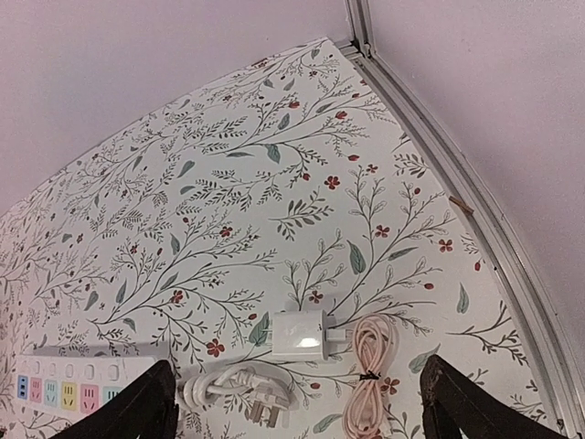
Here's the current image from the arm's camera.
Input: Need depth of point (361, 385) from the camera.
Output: 20.7 cm
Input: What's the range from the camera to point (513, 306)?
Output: 22.0 cm
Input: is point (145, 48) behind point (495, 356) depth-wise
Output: Yes
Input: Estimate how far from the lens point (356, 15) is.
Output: 44.6 cm
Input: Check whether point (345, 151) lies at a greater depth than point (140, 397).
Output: Yes
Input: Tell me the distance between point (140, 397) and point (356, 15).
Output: 56.5 cm
